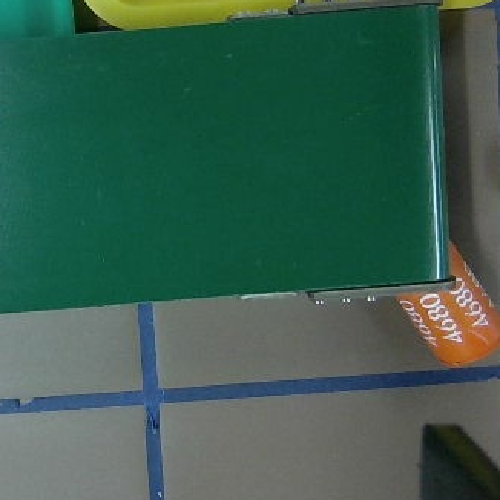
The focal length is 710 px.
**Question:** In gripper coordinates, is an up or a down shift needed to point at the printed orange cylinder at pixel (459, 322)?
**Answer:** down

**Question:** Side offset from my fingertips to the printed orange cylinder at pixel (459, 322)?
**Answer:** 16.9 centimetres to the right

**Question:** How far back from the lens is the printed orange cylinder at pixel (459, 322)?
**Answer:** 41.5 centimetres

